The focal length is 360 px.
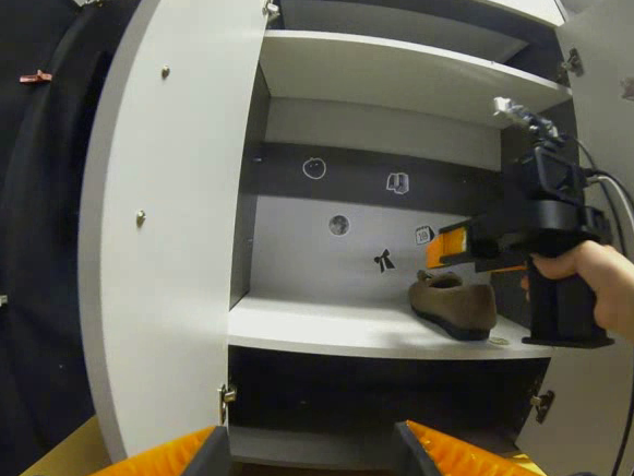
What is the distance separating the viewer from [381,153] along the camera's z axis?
2.182ft

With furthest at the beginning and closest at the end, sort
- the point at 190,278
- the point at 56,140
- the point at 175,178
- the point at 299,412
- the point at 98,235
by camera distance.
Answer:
the point at 56,140
the point at 299,412
the point at 190,278
the point at 175,178
the point at 98,235

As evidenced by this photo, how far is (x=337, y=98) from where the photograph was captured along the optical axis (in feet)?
2.121

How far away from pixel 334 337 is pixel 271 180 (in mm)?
383

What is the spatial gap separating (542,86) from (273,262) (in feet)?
2.022

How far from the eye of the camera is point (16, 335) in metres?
0.681

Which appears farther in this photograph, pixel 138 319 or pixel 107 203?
pixel 138 319

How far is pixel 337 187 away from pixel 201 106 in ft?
1.428

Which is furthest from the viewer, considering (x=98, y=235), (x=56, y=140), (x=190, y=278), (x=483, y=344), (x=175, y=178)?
(x=56, y=140)

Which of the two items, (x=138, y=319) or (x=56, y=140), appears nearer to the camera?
(x=138, y=319)

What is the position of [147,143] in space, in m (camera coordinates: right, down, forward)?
(-0.098, -0.065, 0.182)

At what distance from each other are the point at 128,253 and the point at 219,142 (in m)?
0.181

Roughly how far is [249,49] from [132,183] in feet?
0.942

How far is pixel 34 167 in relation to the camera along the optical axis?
29.07 inches

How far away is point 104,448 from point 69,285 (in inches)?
22.78

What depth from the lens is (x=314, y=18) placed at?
57.8 centimetres

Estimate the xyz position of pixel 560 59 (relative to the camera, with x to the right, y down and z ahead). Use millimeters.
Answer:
(424, -368, 421)

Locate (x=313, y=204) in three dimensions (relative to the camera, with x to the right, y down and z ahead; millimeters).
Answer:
(-6, -73, 670)

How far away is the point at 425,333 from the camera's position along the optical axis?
466mm

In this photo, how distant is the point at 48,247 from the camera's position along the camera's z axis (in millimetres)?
778

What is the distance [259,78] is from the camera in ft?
1.670

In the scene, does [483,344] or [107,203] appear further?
[483,344]

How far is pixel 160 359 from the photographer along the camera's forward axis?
21.6 centimetres
